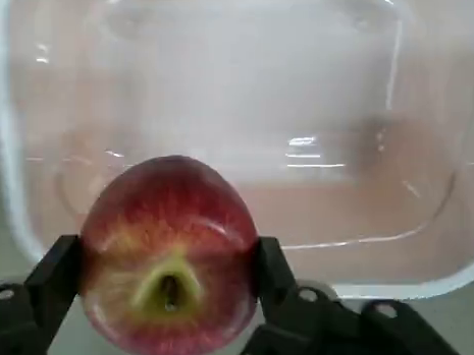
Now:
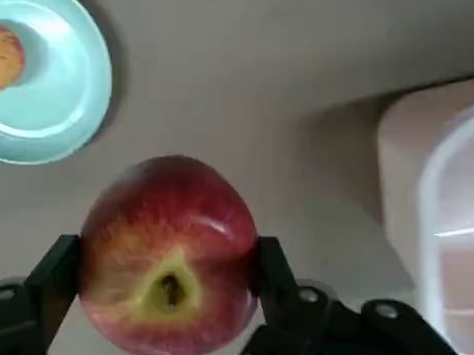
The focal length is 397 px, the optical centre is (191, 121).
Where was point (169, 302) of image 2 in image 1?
moved
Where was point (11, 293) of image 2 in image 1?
on the gripper
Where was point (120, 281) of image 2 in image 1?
moved
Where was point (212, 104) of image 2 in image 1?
out of view
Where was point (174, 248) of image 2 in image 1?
moved
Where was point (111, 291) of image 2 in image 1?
moved
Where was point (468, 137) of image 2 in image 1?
out of view
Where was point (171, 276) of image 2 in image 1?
moved
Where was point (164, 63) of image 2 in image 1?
out of view
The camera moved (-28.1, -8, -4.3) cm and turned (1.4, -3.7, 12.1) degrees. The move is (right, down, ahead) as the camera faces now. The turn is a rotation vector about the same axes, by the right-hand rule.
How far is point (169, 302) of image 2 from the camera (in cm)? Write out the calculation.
Same point in image 1: it moved, so can't triangulate
Depth: about 13.4 cm
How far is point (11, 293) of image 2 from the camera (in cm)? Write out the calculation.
Same point in image 1: it moves with the camera, so can't triangulate
Depth: about 10.2 cm
